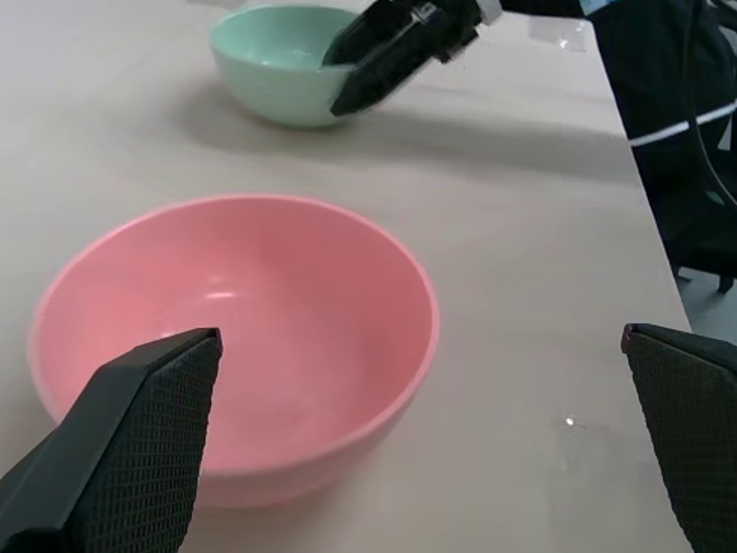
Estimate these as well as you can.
Q1. what is distance of the point at (62, 159) to the camera
[A] 65.5 cm
[B] 13.2 cm
[C] 38.4 cm
[D] 22.5 cm
A1. C

Q2. Let me know the depth of the point at (532, 188).
[A] 18.5 cm
[B] 8.7 cm
[C] 4.1 cm
[D] 39.4 cm
A2. D

Q3. Is the point at (542, 399) or the point at (301, 466) the nearer one?
[A] the point at (301, 466)
[B] the point at (542, 399)
A3. A

Q4. Report the depth value at the point at (126, 254).
[A] 13.1 cm
[B] 74.8 cm
[C] 23.5 cm
[D] 41.9 cm
A4. C

Q5. Identify whichever of the point at (594, 484) and the point at (562, 61) lies farther from the camera.
[A] the point at (562, 61)
[B] the point at (594, 484)
A5. A

Q6. What is the true 3D distance from the point at (301, 466) to the point at (532, 188)?
[A] 28.6 cm
[B] 13.2 cm
[C] 61.9 cm
A6. A

